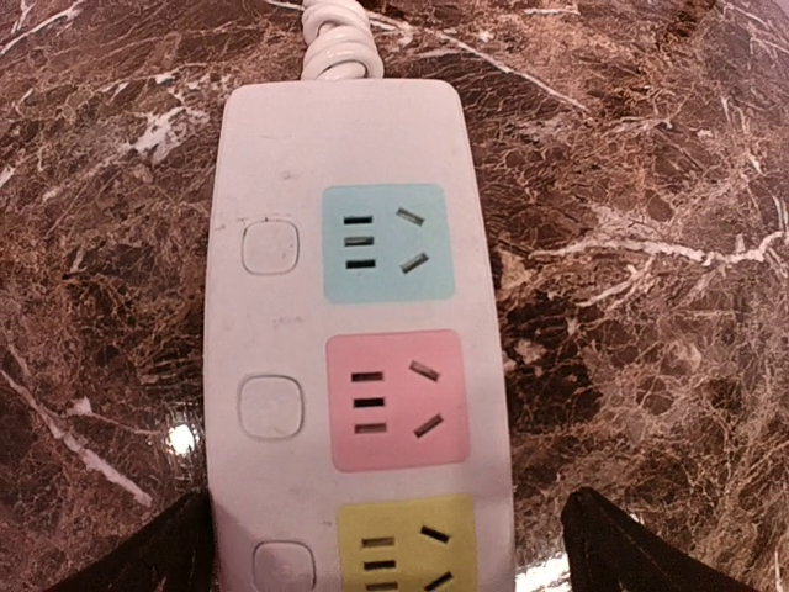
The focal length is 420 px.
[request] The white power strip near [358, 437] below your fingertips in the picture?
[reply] no
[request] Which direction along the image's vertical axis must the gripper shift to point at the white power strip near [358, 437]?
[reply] up
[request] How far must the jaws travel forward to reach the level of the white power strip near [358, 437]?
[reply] ~1.3cm
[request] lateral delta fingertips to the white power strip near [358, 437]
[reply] 0.9cm left
